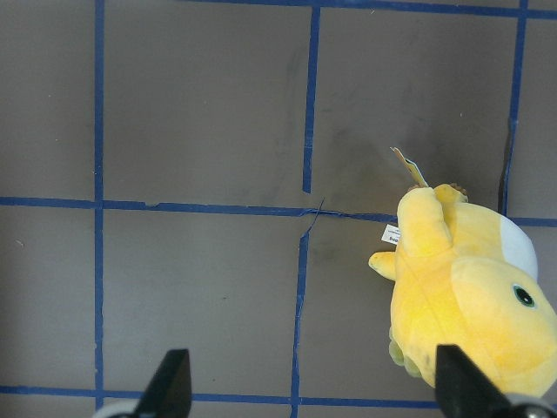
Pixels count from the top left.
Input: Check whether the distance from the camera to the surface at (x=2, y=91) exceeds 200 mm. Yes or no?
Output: Yes.
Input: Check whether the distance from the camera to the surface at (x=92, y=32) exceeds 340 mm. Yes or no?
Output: Yes.
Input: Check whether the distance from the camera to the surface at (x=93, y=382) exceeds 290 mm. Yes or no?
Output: Yes.
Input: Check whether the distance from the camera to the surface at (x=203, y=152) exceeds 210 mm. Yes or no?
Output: Yes.
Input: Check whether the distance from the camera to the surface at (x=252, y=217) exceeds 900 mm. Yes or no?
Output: No.
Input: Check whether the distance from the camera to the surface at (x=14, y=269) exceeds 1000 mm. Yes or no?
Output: No.
